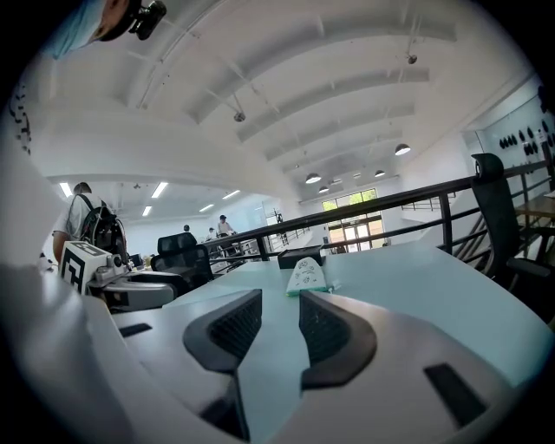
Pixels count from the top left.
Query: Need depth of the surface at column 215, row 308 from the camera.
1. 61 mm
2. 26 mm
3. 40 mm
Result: 1.
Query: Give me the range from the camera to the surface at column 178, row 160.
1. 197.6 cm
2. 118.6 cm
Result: 1.
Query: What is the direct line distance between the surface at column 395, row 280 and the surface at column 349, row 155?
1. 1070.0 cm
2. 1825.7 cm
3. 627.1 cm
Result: 3.
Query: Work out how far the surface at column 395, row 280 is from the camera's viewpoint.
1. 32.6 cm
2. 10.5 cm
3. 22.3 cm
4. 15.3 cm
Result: 1.
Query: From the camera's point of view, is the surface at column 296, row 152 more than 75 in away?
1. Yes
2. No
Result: 1.
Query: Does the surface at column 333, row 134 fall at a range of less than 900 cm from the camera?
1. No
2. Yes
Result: 2.
